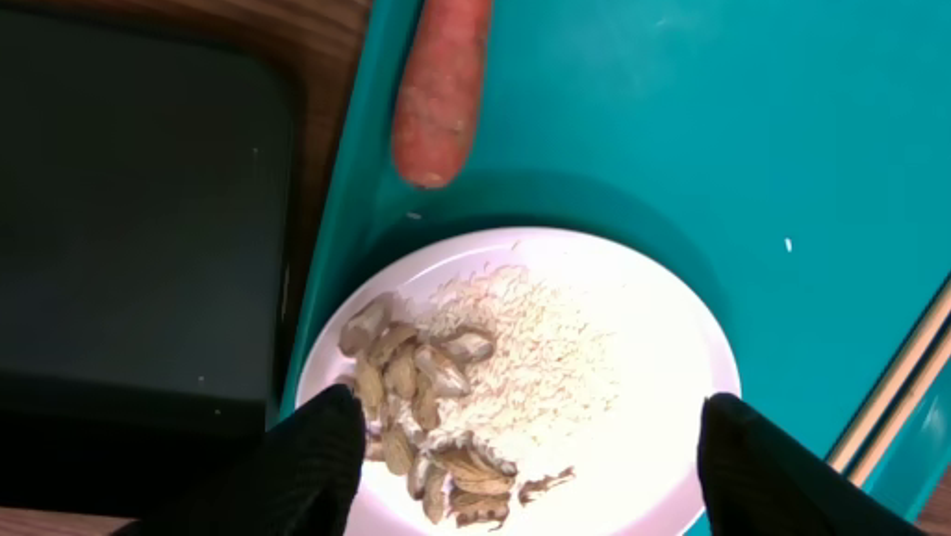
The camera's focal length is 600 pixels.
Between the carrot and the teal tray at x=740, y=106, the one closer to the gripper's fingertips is the carrot.
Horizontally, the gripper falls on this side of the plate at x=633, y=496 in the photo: left
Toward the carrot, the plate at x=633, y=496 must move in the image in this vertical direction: up.
